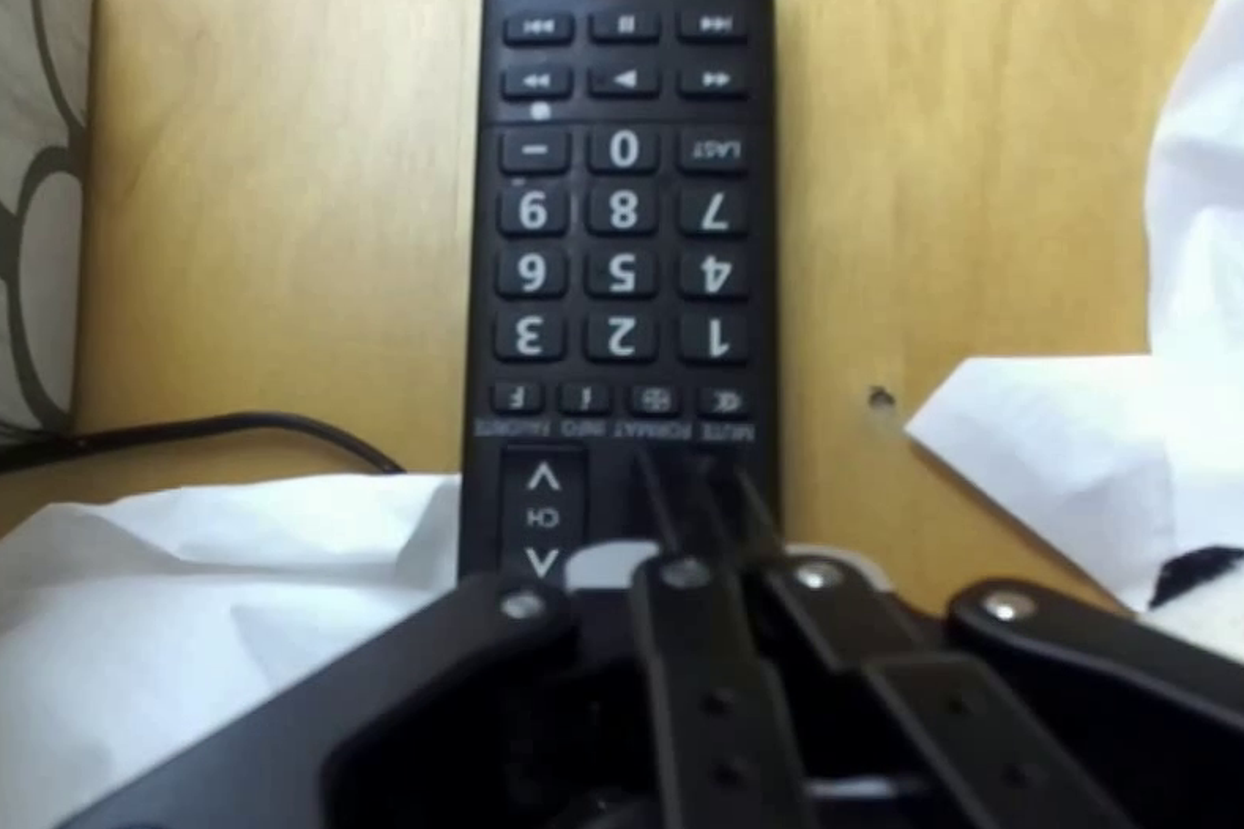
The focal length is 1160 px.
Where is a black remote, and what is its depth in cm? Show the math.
Location: (622, 361)
Endpoints: (476, 213), (774, 213)
Apparent size = 774 − 476 = 298 px
Actual size ≈ 4.9 cm
Depth = focal length × actual size ÷ apparent size = 1160 × 4.9 ÷ 298 = 19.1 cm
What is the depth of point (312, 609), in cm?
18.9
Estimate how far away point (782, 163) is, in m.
0.214
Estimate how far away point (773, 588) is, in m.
0.126
